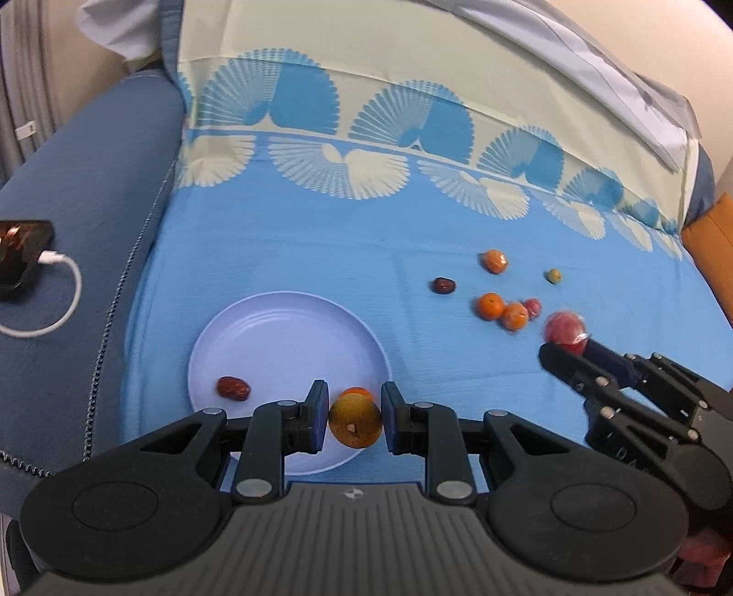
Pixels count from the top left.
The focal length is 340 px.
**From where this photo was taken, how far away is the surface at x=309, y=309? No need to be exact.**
The estimated depth of the surface at x=309, y=309 from the camera is 38 cm.

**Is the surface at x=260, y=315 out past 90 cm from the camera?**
nope

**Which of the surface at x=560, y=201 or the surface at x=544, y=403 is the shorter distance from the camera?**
From the camera's viewpoint, the closer of the surface at x=560, y=201 and the surface at x=544, y=403 is the surface at x=544, y=403.

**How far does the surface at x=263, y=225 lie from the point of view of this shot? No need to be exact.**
The surface at x=263, y=225 lies at roughly 48 cm from the camera.

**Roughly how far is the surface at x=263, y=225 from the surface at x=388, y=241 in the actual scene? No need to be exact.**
Taking depth into account, the surface at x=263, y=225 and the surface at x=388, y=241 are 19 cm apart.

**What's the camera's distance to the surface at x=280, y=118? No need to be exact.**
From where the picture was taken, the surface at x=280, y=118 is about 55 cm away.

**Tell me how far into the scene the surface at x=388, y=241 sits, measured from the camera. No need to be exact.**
The camera is separated from the surface at x=388, y=241 by 51 cm.

